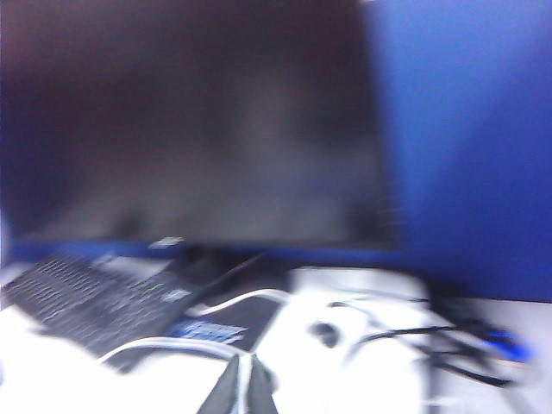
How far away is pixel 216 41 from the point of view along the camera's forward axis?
359 mm

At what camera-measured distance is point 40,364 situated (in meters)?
0.577

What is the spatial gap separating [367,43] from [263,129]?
0.128 m

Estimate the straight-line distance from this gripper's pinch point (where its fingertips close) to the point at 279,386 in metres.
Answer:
0.369

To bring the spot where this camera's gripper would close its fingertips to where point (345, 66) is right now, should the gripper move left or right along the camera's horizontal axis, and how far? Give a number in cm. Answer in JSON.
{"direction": "right", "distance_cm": 6.4}

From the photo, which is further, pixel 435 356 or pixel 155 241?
pixel 155 241

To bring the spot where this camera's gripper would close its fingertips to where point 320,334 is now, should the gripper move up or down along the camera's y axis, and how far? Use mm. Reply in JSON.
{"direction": "down", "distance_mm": 118}

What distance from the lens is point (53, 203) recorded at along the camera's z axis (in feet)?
1.890

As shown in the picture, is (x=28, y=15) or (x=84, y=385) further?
(x=84, y=385)

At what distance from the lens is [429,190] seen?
20.51 inches

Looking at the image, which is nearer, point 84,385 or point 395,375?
point 395,375

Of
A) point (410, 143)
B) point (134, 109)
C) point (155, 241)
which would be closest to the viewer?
point (134, 109)

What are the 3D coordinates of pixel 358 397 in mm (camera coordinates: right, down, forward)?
(84, 208, 429)

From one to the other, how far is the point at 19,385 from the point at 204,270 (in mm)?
297

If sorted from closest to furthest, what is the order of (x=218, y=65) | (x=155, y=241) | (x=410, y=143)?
(x=218, y=65)
(x=410, y=143)
(x=155, y=241)

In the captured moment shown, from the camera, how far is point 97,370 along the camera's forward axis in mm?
545

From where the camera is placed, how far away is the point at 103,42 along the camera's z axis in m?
0.398

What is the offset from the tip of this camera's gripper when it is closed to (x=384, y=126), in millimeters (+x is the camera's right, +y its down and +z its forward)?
(102, -108, 257)

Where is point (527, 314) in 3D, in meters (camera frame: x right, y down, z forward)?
(0.349, 0.154, 0.557)

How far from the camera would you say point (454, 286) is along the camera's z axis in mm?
568

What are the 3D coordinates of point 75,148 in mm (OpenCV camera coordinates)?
(-258, -71, 494)

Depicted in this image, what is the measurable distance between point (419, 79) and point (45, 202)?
0.539 meters

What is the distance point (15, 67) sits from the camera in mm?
451

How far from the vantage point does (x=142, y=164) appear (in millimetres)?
473

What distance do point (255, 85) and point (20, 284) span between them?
66.3cm

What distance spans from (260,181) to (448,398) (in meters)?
0.331

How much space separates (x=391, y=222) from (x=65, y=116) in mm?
396
